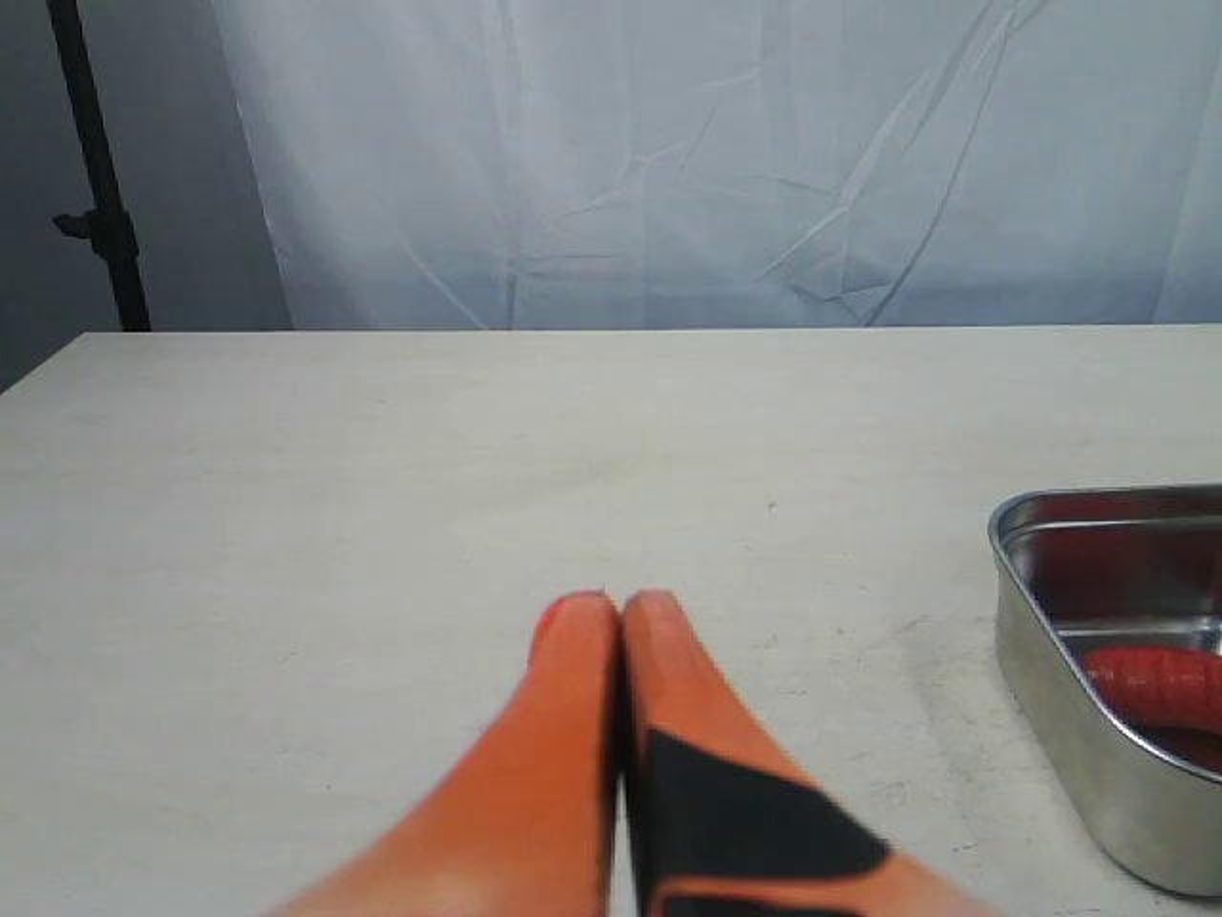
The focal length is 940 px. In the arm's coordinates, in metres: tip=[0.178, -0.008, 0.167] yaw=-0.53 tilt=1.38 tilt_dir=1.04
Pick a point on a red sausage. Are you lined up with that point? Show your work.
Red sausage: at (1156, 686)
Where the gripper would land if it went straight down: below the picture
Error right in the picture ≈ 0.201 m
Error up in the picture ≈ 0.159 m
Picture right, in the arm's axes = (cos(yaw), sin(yaw)) = (cos(-0.53), sin(-0.53)) = (0.863, -0.506)
Picture up, in the arm's axes = (-sin(yaw), cos(yaw)) = (0.506, 0.863)
Move = error right * picture right + error up * picture up = 0.201 * (0.863, -0.506) + 0.159 * (0.506, 0.863) = (0.254, 0.036) m
Goal = tip + move = (0.178, -0.008) + (0.254, 0.036) = (0.432, 0.028) m
Distance to move = sqrt(0.254^2 + 0.036^2) = 0.257 m
Lined up (within 0.02 m)? 0.257 >= 0.02, so no
